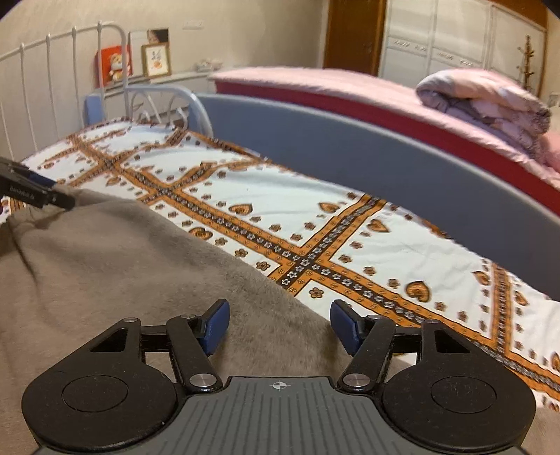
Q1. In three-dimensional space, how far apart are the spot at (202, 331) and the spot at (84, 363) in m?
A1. 0.05 meters.

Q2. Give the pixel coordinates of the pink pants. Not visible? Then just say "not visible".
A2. not visible

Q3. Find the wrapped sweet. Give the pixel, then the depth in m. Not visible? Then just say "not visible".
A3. not visible

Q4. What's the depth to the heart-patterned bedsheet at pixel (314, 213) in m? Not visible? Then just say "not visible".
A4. 0.28 meters.

